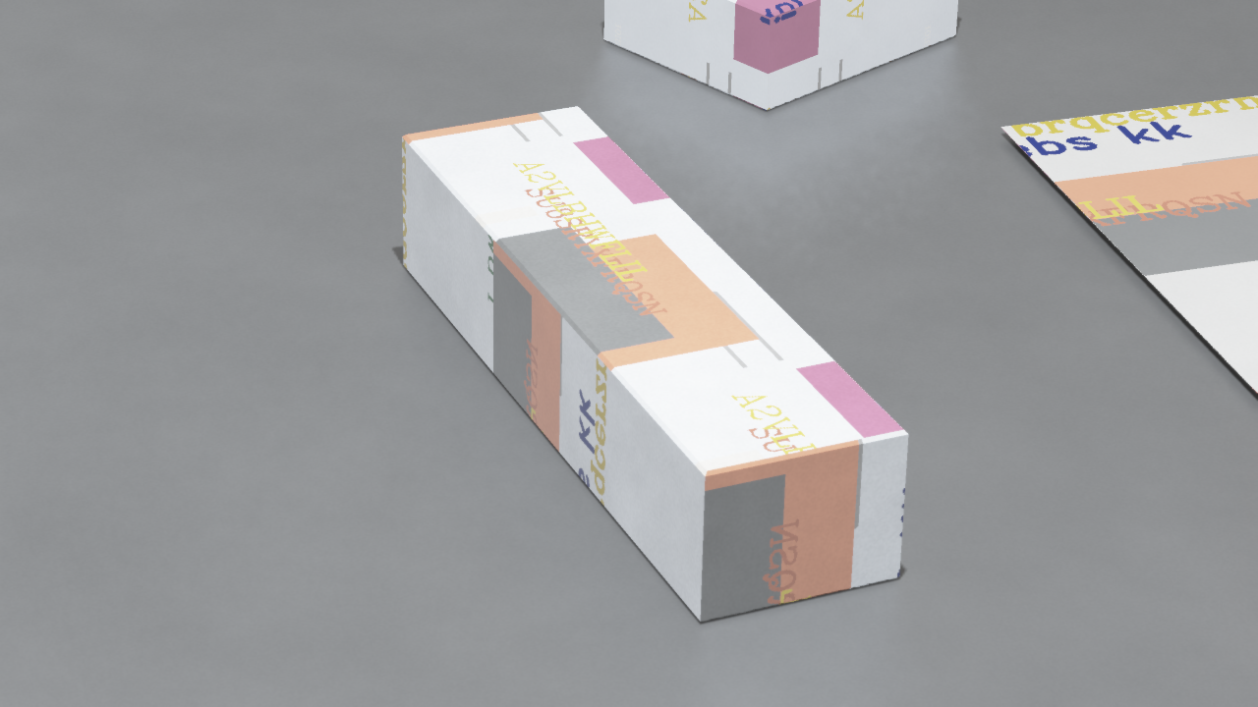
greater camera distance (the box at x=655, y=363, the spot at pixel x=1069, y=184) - The spot at pixel x=1069, y=184.
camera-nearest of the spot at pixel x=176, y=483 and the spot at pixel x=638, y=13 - The spot at pixel x=176, y=483.
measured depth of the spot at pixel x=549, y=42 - 41 in.
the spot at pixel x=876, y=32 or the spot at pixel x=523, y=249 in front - The spot at pixel x=523, y=249.
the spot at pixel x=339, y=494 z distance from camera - 32 in.
